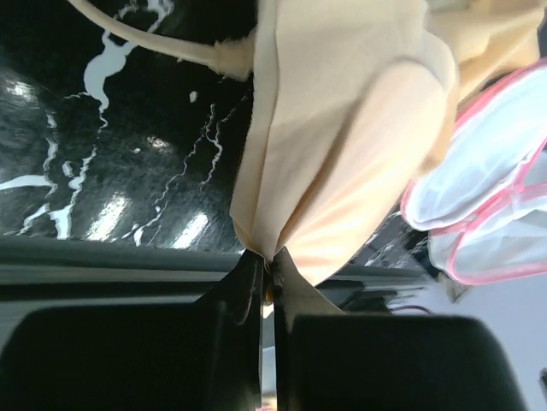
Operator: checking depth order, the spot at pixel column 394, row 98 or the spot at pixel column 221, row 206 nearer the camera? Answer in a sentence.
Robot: The spot at pixel column 394, row 98 is in front.
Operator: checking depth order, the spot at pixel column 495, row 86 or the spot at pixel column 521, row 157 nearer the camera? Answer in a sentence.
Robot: The spot at pixel column 495, row 86 is in front.
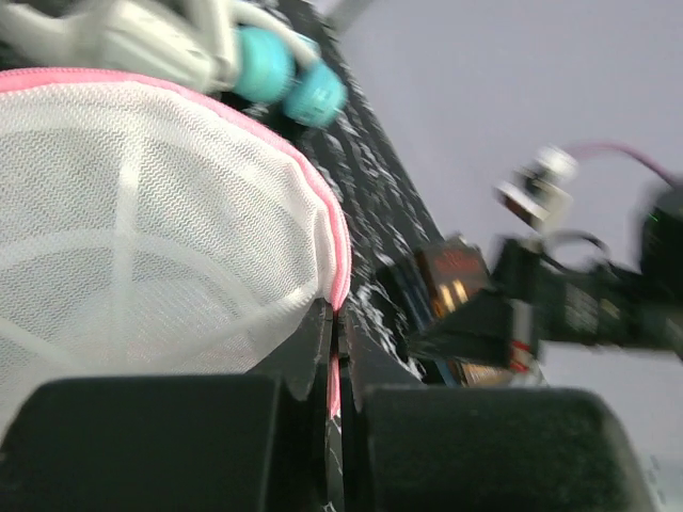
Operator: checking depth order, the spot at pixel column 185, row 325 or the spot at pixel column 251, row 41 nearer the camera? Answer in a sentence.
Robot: The spot at pixel column 185, row 325 is in front.
